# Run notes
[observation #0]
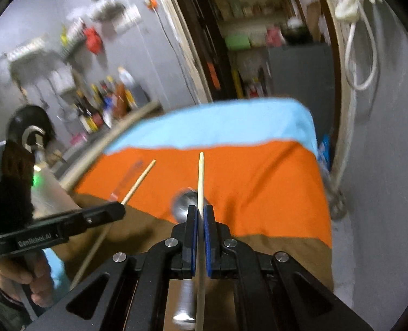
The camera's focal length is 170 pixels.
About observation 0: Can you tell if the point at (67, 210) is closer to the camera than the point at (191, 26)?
yes
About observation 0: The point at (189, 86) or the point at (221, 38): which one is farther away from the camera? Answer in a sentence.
Comparing the point at (221, 38) and the point at (189, 86), the more distant object is the point at (221, 38).
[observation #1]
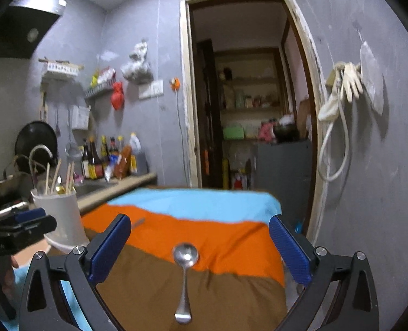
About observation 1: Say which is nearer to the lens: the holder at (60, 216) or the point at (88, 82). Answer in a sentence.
For the holder at (60, 216) versus the point at (88, 82), closer to the camera is the holder at (60, 216).
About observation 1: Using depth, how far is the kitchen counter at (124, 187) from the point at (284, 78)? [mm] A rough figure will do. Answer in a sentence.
In the real scene, the kitchen counter at (124, 187) and the point at (284, 78) are separated by 2042 millimetres, point to point.
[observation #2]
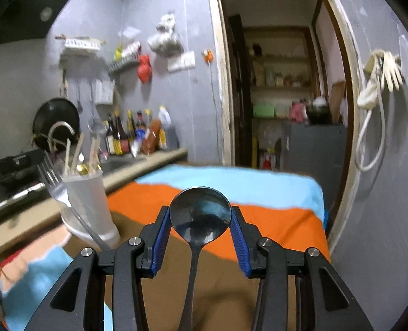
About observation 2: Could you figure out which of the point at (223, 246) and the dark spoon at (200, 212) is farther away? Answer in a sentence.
Of the two, the point at (223, 246) and the dark spoon at (200, 212), the farther is the point at (223, 246).
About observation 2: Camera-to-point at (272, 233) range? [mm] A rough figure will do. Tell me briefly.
The point at (272, 233) is at a depth of 252 millimetres.
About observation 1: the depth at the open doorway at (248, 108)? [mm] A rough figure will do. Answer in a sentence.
Measured from the camera, the open doorway at (248, 108) is 1953 millimetres away.
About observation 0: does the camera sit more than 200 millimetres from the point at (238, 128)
yes
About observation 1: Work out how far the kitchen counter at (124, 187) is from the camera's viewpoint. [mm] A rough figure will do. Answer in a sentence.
The kitchen counter at (124, 187) has a depth from the camera of 707 millimetres.
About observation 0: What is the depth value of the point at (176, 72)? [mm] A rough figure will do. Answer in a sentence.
The range from the camera to the point at (176, 72) is 684 millimetres.
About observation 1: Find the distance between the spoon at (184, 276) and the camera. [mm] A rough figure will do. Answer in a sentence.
The camera's distance to the spoon at (184, 276) comes out to 206 millimetres.
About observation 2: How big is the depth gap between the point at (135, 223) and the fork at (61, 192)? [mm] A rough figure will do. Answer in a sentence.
The depth gap between the fork at (61, 192) and the farther point at (135, 223) is 91 millimetres.
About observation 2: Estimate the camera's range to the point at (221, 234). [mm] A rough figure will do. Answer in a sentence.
The camera's distance to the point at (221, 234) comes out to 107 millimetres.
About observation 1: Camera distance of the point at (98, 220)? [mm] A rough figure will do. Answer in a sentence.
From the lens, the point at (98, 220) is about 376 millimetres away.
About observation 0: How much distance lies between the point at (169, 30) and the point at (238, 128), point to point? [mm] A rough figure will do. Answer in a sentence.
The 3D distance between the point at (169, 30) and the point at (238, 128) comes to 621 millimetres.
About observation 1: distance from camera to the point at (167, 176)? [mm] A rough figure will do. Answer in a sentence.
The distance from the camera to the point at (167, 176) is 950 millimetres.
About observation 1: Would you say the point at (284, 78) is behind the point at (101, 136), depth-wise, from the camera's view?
yes
